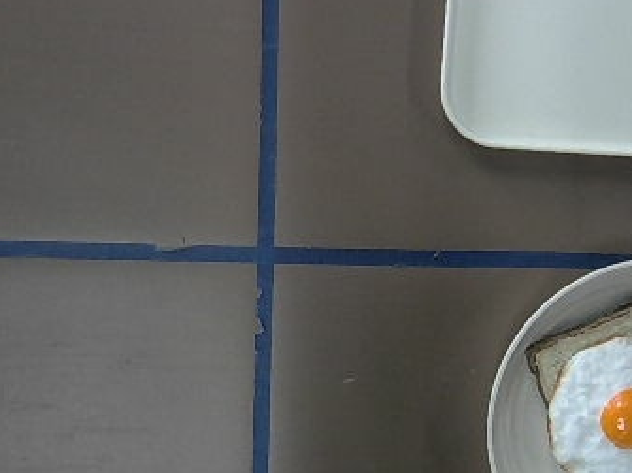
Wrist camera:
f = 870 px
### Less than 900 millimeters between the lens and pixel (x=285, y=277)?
Yep.

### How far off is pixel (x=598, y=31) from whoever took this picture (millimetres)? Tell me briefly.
About 527 millimeters.

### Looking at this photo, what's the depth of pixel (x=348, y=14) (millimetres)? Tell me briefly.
It's roughly 522 millimeters from the lens.

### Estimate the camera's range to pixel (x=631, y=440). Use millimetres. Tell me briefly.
Roughly 491 millimeters.

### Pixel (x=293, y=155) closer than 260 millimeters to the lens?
Nope.

